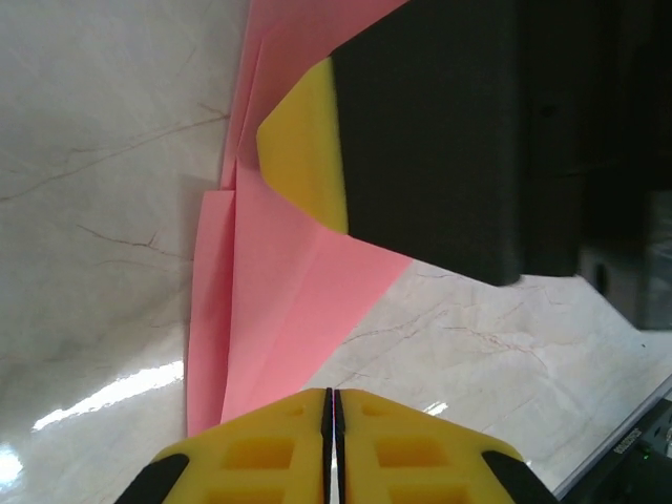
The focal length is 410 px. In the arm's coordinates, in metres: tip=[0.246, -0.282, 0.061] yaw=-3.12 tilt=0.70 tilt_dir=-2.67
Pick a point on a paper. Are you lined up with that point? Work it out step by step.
Paper: pixel (292, 284)
Where the gripper would land, going straight down: (247, 348)
Offset right in the image: about 0.016 m
Offset up in the image: about 0.019 m
Image right, in the arm's axes = (cos(yaw), sin(yaw)) = (cos(-3.12), sin(-3.12)) = (-1.000, -0.022)
Image up, in the arm's axes = (-sin(yaw), cos(yaw)) = (0.022, -1.000)
Move = offset right * image right + offset up * image up = 0.016 * (-1.000, -0.022) + 0.019 * (0.022, -1.000) = (-0.016, -0.019) m
Goal = tip + move = (0.246, -0.282) + (-0.016, -0.019) = (0.230, -0.301) m
Distance to move = sqrt((-0.016)^2 + (-0.019)^2) = 0.025 m
Lined up (within 0.02 m)? 0.025 >= 0.02, so no
